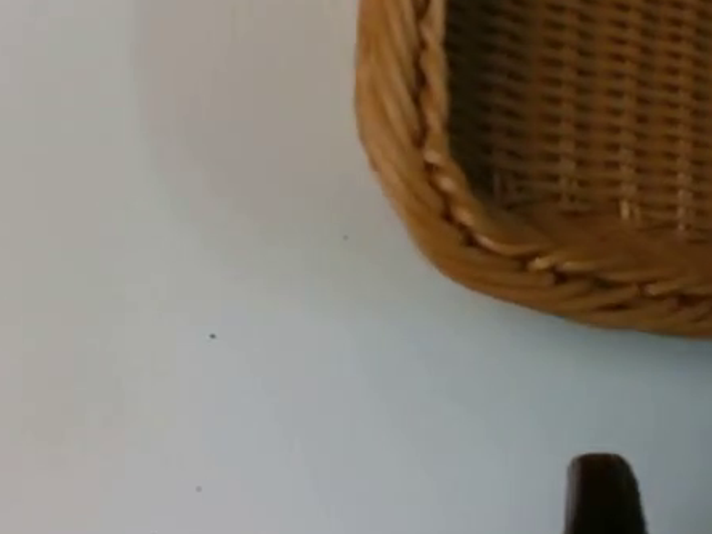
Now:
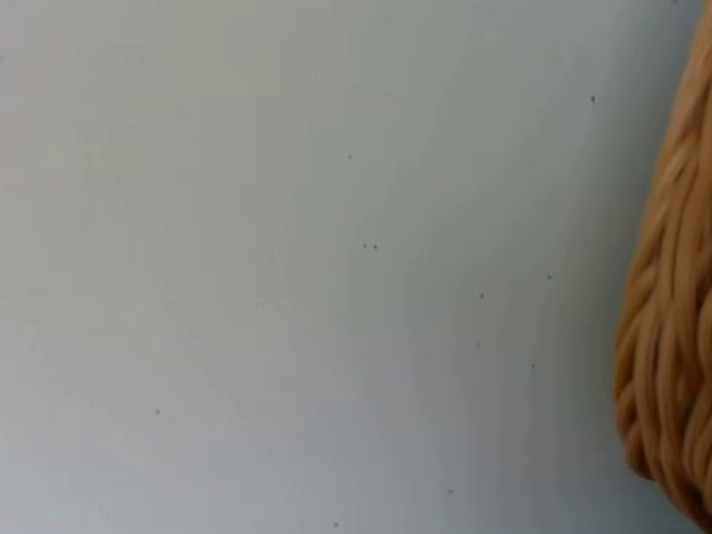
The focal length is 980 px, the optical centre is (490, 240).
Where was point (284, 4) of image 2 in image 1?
out of view
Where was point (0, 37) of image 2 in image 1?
out of view
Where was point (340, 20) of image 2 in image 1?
out of view
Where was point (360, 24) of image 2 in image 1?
out of view
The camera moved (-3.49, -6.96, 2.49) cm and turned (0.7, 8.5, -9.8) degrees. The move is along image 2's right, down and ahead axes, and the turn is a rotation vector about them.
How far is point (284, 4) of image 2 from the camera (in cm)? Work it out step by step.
In image 1: out of view, so can't triangulate
Estimated depth ≈ 21.0 cm
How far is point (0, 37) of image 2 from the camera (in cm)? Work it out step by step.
In image 1: out of view, so can't triangulate
Estimated depth ≈ 17.1 cm
